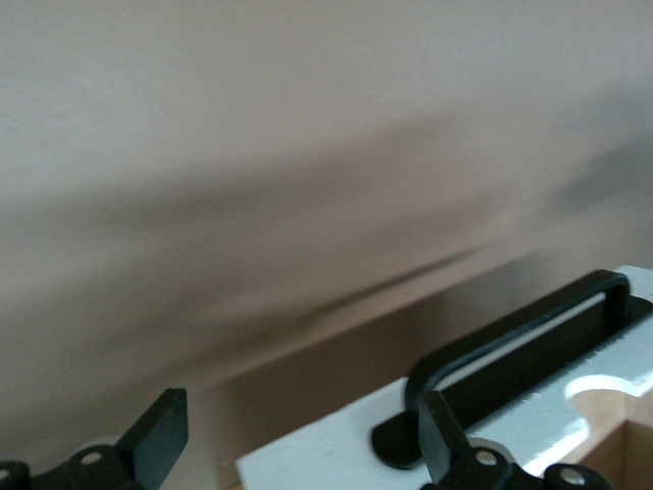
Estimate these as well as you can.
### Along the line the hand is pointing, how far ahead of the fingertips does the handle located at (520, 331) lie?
4.6 cm

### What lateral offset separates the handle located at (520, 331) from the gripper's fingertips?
11.2 cm to the right

